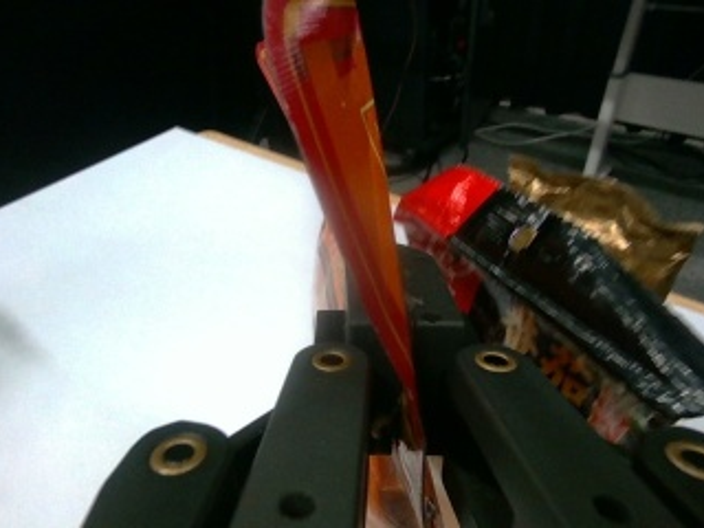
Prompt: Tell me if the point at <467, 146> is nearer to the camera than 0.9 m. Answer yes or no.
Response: No.

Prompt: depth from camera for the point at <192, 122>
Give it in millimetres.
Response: 1556 mm.

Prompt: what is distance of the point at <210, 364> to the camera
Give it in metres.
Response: 0.398 m.

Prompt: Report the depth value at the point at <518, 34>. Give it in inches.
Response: 79.7 in.

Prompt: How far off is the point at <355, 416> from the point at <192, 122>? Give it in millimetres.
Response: 1658 mm.

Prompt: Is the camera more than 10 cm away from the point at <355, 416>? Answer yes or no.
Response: No.

